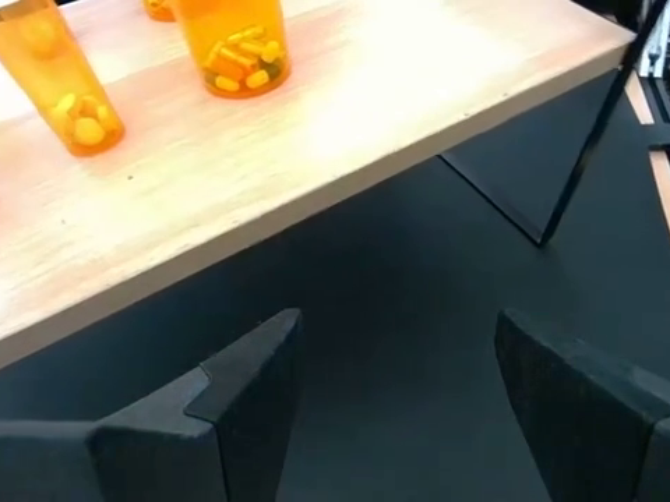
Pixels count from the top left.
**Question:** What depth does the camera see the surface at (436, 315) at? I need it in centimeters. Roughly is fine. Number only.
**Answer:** 28

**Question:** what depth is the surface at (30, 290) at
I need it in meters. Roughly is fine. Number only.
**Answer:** 0.14

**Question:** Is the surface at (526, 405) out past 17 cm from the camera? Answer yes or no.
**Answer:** No

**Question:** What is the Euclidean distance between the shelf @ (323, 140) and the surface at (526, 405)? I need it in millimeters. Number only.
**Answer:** 118

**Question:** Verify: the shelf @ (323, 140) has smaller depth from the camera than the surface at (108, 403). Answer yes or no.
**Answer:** Yes

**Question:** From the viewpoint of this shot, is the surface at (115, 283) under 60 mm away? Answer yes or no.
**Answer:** No

